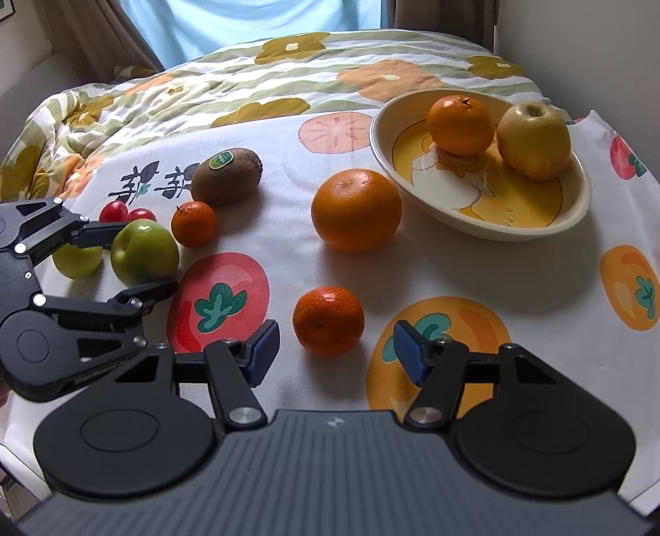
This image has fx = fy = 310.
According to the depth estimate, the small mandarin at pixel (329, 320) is 13.6 centimetres from the camera.
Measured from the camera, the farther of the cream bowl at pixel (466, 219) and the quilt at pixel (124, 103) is the quilt.
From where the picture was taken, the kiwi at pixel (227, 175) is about 22.6 centimetres away.
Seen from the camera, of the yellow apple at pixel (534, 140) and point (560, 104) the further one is point (560, 104).
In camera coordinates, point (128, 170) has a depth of 30.8 centimetres.
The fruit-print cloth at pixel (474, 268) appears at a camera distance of 19.3 centimetres.
